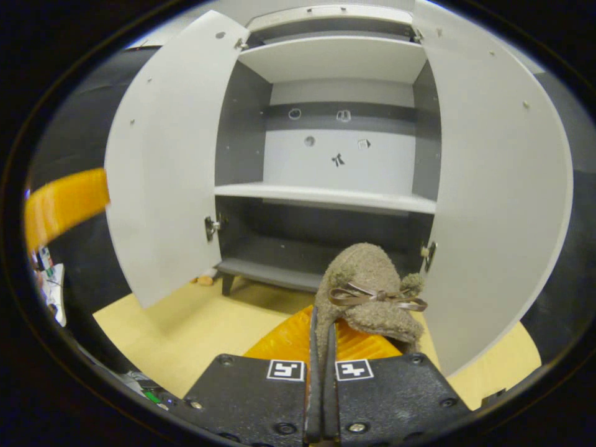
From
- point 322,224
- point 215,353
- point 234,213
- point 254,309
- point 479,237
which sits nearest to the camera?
point 479,237

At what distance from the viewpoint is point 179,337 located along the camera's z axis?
302 mm

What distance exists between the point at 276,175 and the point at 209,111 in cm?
34.7

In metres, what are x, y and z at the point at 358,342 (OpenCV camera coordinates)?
(0.030, 0.072, 0.084)

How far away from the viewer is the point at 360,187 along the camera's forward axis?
571 millimetres

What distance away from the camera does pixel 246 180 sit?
55.8cm

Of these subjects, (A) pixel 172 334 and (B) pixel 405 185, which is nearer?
(A) pixel 172 334

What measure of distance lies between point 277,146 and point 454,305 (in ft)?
2.177

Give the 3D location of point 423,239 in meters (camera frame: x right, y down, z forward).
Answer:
(0.247, 0.035, 0.335)

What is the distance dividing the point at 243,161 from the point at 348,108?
1.225ft

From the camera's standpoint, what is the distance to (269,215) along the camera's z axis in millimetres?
680

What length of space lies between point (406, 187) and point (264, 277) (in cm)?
48.2

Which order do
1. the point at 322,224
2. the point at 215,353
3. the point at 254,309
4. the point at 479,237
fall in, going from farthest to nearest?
the point at 322,224 > the point at 254,309 > the point at 215,353 > the point at 479,237

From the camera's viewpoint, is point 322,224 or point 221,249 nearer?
point 221,249

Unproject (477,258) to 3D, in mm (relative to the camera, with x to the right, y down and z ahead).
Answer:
(196, 43, 149)

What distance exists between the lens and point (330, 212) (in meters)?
0.607

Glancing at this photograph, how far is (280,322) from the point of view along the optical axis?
394mm

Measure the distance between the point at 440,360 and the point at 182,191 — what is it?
51.9cm

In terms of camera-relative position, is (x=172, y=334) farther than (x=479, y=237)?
Yes

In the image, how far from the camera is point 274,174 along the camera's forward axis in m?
0.649

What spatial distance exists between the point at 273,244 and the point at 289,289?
153 mm

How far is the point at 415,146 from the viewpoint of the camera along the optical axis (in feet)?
1.570

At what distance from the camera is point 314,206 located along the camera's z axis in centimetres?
62.0
